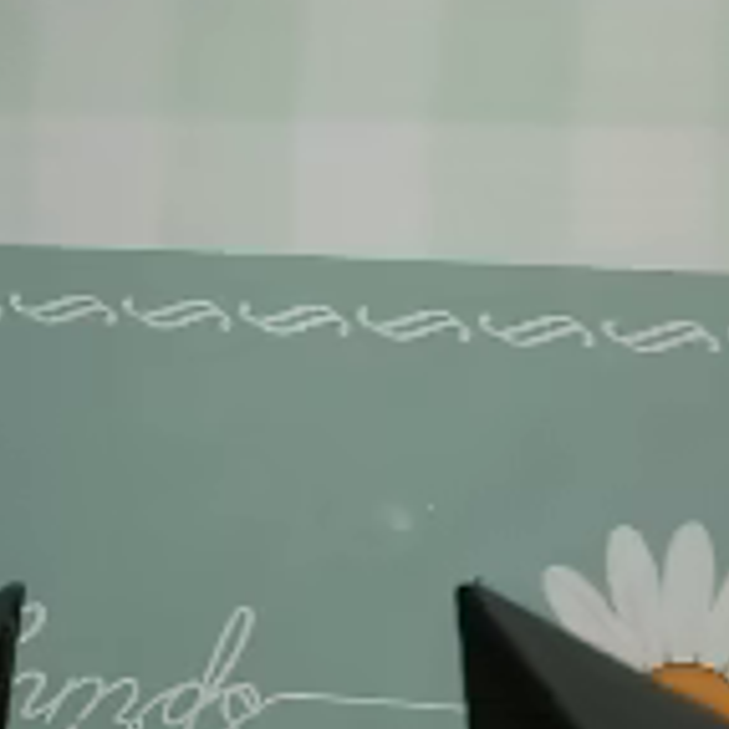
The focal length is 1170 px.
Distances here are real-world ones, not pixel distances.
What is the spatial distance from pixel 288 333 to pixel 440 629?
0.330ft

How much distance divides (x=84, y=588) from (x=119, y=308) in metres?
0.089

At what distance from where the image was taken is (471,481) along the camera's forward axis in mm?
356

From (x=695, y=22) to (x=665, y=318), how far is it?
0.282ft

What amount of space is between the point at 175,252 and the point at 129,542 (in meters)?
0.092

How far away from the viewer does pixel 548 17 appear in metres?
0.356

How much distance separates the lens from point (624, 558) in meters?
0.354

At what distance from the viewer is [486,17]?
355 millimetres

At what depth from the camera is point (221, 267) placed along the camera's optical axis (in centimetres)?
35.7

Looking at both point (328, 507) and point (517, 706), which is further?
point (328, 507)

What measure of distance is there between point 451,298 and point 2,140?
147 millimetres

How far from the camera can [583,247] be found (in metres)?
0.356

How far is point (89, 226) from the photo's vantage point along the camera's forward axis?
356mm

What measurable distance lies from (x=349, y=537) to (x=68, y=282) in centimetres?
11.7

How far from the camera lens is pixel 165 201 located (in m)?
0.357

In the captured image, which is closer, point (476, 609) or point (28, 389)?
point (476, 609)

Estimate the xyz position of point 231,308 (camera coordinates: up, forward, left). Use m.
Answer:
(0.017, 0.357, 0.041)

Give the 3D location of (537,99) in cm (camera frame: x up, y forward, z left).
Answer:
(7.8, 35.6, -5.1)

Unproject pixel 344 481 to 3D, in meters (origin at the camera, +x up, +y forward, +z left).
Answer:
(-0.036, 0.357, 0.006)

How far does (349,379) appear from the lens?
35.7 centimetres

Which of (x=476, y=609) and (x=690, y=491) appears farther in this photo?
(x=690, y=491)
